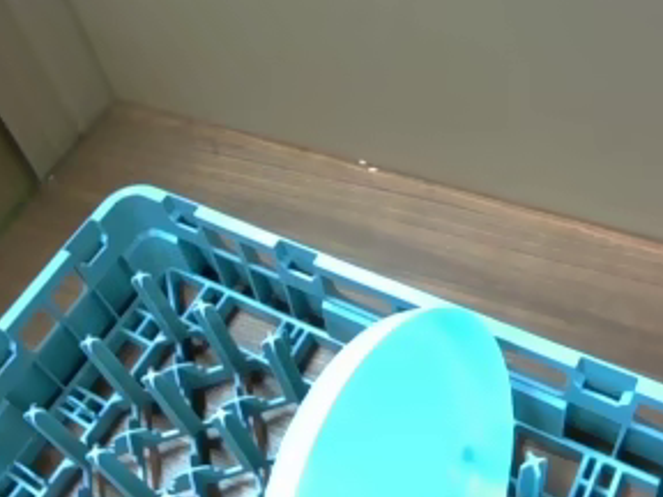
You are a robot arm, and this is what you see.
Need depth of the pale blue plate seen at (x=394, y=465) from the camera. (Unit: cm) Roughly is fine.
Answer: The camera sees the pale blue plate seen at (x=394, y=465) at a depth of 36cm.
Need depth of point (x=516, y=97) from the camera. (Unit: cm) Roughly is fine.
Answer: The camera sees point (x=516, y=97) at a depth of 50cm.
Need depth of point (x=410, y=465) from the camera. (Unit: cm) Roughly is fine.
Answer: The camera sees point (x=410, y=465) at a depth of 37cm.
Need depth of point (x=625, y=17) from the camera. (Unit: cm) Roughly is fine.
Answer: The camera sees point (x=625, y=17) at a depth of 41cm.
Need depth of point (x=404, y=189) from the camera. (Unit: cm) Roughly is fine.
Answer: The camera sees point (x=404, y=189) at a depth of 61cm.
